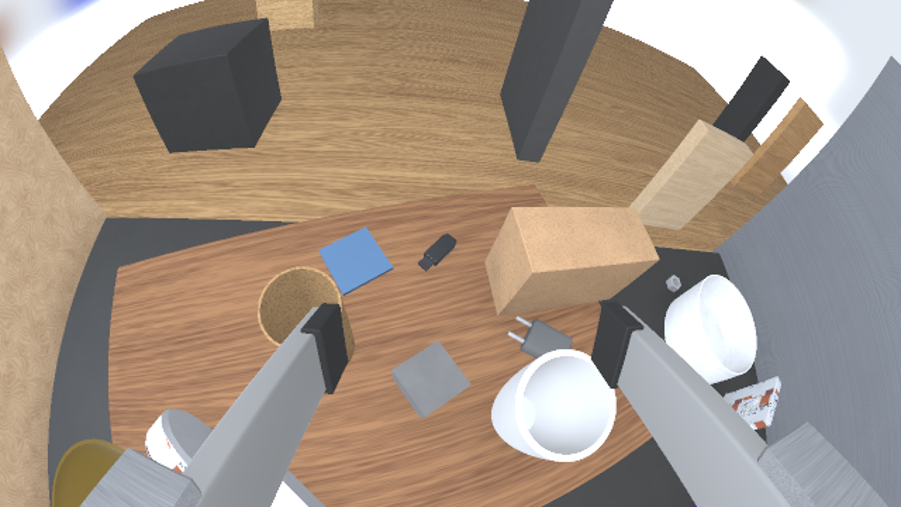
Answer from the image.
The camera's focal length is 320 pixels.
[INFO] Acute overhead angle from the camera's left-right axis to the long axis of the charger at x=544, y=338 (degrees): 29
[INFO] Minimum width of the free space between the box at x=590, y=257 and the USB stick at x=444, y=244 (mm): 36
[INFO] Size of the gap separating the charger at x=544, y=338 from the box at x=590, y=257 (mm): 4
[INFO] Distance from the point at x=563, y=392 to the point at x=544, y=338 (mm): 66
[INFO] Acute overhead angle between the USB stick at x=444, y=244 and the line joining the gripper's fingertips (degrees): 51
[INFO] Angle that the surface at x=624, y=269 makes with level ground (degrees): 89
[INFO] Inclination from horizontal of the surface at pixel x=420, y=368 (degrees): 0
